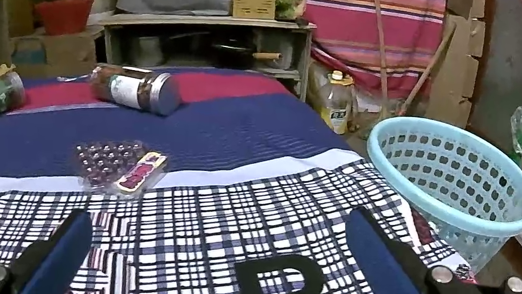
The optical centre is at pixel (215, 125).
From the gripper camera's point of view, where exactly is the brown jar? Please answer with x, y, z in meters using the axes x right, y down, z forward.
[-0.106, -0.039, 0.411]
